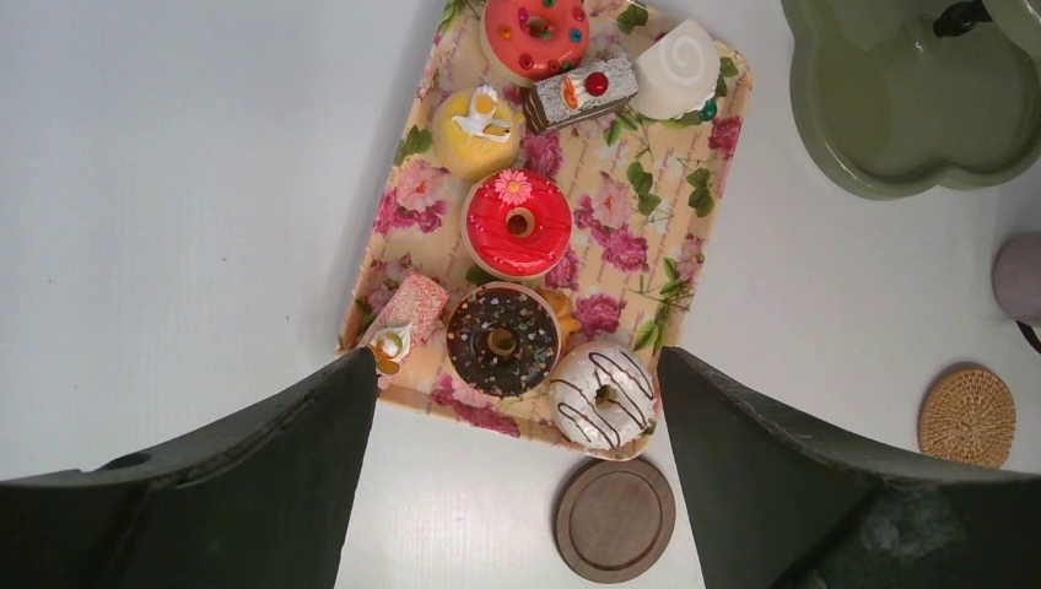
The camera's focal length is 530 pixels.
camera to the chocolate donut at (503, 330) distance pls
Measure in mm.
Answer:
316 millimeters
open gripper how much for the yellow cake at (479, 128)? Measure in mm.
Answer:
53 millimeters
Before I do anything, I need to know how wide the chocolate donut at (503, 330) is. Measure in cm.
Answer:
6.6 centimeters
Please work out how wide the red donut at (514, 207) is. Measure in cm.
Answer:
6.5 centimeters
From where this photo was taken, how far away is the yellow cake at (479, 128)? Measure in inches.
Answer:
11.9 inches
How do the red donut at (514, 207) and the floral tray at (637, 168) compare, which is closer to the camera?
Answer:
the red donut
